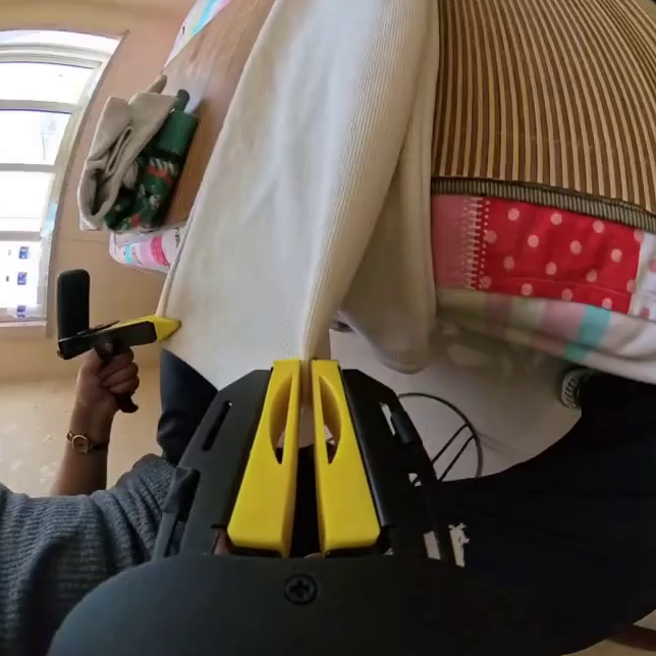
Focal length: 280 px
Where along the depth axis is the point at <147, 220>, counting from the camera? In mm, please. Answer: 476
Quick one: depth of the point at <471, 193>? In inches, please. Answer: 6.8
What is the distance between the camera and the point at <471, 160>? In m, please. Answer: 0.171
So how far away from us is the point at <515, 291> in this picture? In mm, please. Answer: 174
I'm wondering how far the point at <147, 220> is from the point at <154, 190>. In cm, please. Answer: 6.0
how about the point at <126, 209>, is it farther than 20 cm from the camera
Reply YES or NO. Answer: YES
